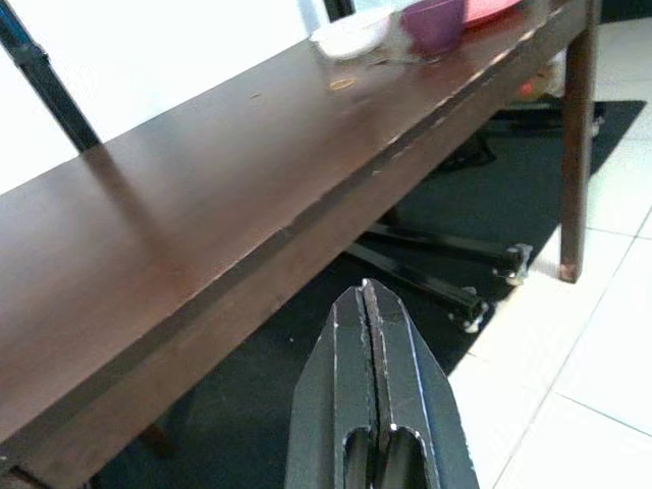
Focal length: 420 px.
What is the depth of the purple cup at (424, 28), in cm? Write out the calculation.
Actual span: about 8.2 cm
Edges: (403, 28), (462, 28)
Apparent span = 462 - 403 = 59 px
Distance = focal length * actual span / apparent span = 420 * 8.2 / 59 = 58.4 cm
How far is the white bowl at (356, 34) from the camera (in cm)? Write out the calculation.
Actual span: about 13.0 cm
Edges: (318, 49), (389, 22)
Apparent span = sqrt((389 - 318)^2 + (49 - 22)^2) = 76 px
Distance = focal length * actual span / apparent span = 420 * 13.0 / 76 = 71.8 cm
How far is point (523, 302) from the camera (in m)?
0.99
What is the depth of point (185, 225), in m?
0.41
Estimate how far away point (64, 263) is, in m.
0.44
